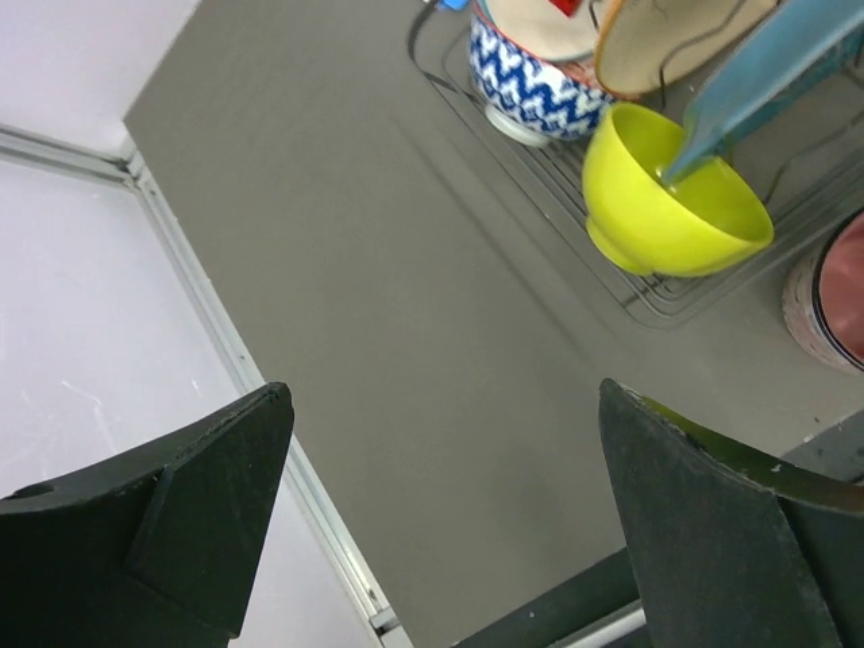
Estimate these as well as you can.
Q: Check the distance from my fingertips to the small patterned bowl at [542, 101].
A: About 21.0 cm.
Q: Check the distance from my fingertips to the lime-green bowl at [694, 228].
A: About 16.6 cm.
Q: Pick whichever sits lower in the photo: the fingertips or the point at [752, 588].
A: The point at [752, 588].
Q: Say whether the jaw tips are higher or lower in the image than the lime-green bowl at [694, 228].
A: Lower.
